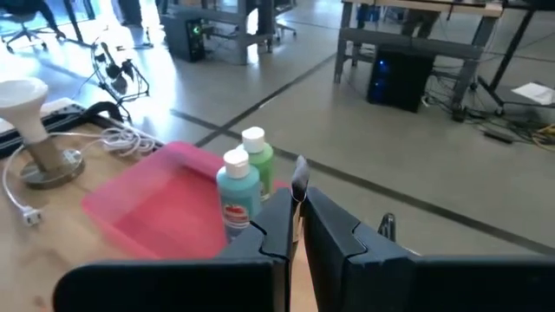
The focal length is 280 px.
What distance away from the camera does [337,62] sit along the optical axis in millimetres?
2937

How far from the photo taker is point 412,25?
303.1cm

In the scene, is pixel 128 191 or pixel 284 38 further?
pixel 284 38

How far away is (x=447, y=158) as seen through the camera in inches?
78.23

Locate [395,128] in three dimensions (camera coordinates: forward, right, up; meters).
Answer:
(2.304, 0.982, 0.200)

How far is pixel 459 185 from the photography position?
1767mm

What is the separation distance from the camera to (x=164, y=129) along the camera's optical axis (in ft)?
7.429

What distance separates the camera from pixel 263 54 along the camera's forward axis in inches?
147.22

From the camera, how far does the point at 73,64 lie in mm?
3299

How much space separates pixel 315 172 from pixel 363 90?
4.674 ft

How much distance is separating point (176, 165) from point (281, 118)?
194.5 centimetres

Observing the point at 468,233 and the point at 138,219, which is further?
the point at 468,233

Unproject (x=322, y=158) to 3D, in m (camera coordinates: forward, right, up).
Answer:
(1.993, 0.326, -0.035)

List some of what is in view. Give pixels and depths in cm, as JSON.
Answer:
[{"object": "paintbrush", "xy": [300, 177], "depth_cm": 10.1}, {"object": "green bottle", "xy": [259, 159], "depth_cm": 35.0}]

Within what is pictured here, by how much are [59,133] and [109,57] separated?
6.624ft

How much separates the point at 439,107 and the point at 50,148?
2.858 meters

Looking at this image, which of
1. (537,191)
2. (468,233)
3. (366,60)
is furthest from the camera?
(366,60)

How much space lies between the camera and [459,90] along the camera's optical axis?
8.115ft
